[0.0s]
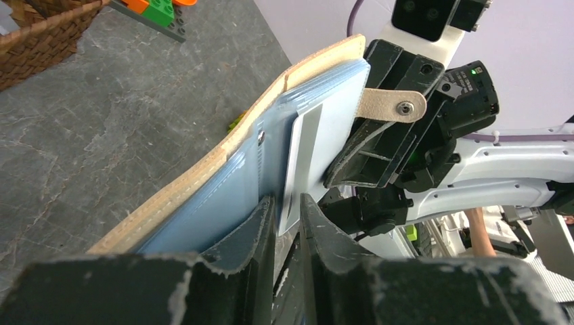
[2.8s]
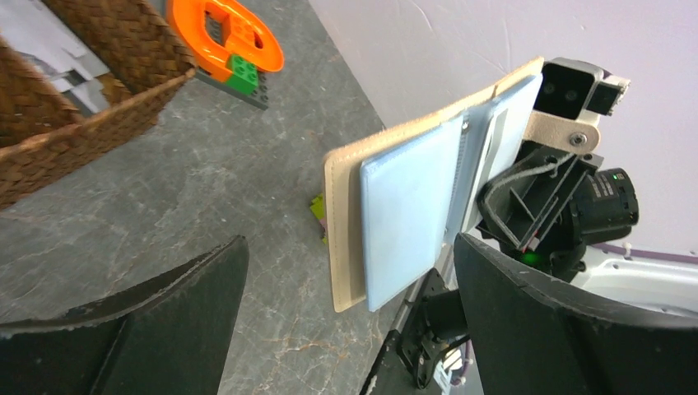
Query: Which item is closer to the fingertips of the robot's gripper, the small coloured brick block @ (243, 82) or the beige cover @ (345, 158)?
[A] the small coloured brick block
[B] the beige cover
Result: [B]
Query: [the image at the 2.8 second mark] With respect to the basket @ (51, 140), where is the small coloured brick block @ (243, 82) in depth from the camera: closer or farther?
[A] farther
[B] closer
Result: [A]
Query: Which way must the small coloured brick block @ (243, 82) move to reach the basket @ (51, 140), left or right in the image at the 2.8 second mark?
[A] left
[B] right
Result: [A]
